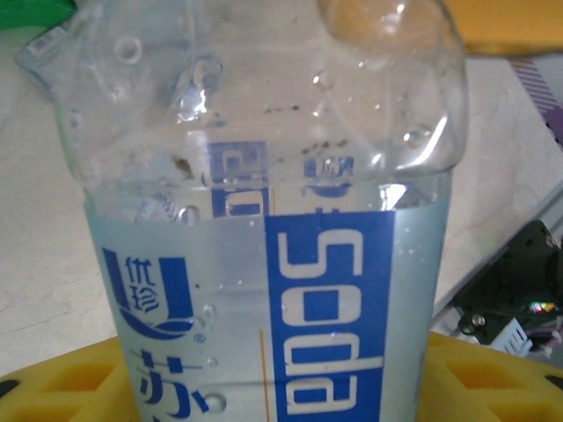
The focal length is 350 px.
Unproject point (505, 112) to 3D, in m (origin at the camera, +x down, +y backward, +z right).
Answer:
(-0.151, -0.516, 0.346)

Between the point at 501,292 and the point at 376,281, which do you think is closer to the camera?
the point at 376,281

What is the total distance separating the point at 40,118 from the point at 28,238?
11.0 centimetres

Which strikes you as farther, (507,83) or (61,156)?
(507,83)

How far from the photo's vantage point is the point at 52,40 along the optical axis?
10.85 inches

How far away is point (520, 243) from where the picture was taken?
463mm

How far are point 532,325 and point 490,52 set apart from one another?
19.76 inches

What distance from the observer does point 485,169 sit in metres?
0.480

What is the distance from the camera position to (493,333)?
1.387ft

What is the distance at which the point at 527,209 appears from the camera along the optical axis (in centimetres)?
49.3

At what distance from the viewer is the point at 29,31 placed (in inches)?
12.44

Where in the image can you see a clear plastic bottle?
(264, 220)

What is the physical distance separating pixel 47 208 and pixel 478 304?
48.1 centimetres

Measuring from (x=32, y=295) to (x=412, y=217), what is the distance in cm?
32.9

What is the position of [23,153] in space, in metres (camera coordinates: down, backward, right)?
(-0.052, -0.301, -0.223)

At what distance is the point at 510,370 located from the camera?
2.60 inches

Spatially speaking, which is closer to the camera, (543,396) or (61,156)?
(543,396)

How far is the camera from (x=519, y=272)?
1.360 ft
